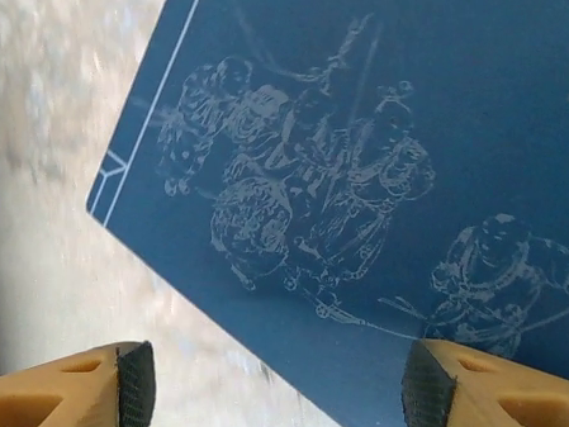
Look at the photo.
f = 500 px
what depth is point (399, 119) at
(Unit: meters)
Maybe 0.091 m.
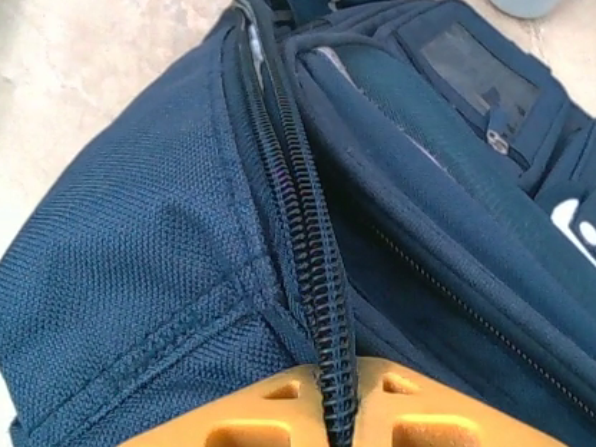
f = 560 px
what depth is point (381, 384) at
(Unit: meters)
Maybe 0.083 m.
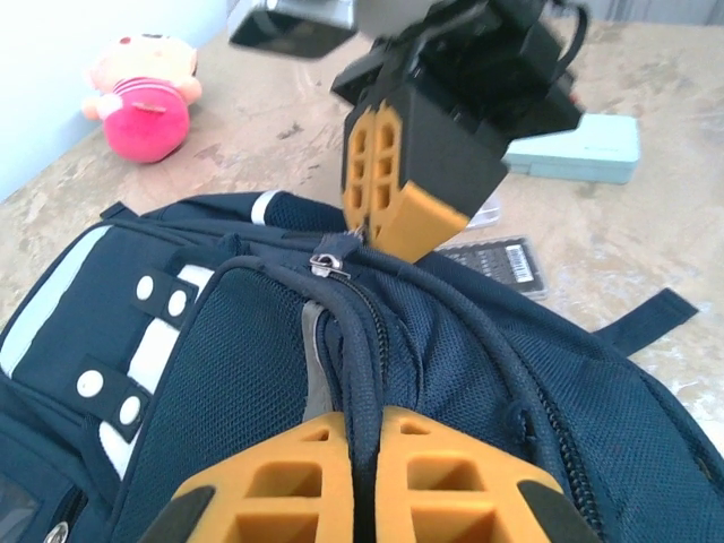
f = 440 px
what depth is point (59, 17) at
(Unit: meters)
Maybe 0.519 m.
